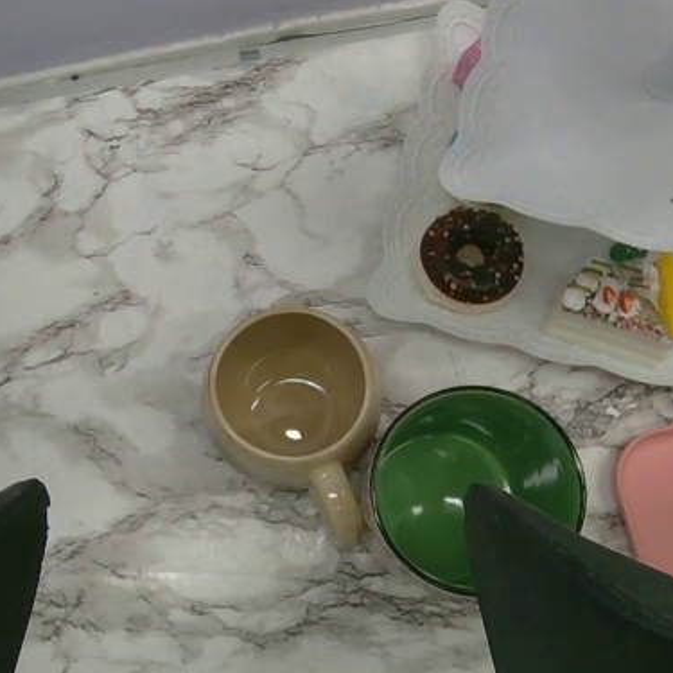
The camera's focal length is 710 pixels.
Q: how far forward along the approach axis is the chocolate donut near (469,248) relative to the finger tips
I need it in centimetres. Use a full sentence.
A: The axial distance from the jaws to the chocolate donut near (469,248) is 29.0 centimetres.
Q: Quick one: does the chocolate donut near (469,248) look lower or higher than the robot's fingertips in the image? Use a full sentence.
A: In the image, the chocolate donut near (469,248) appears higher than the robot's fingertips.
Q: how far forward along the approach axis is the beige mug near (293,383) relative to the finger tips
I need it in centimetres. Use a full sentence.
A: The axial distance from the jaws to the beige mug near (293,383) is 21.6 centimetres.
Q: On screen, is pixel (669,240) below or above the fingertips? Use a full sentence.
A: In the 2D image, pixel (669,240) is above the fingertips.
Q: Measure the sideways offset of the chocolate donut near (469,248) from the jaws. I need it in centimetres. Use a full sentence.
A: Centering the tool tip on the chocolate donut near (469,248) calls for a sideways translation of 12.6 centimetres to the right.
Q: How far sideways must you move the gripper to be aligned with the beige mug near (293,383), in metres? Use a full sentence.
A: The TCP must translate sideways to align with the beige mug near (293,383), by 0.012 metres to the right.
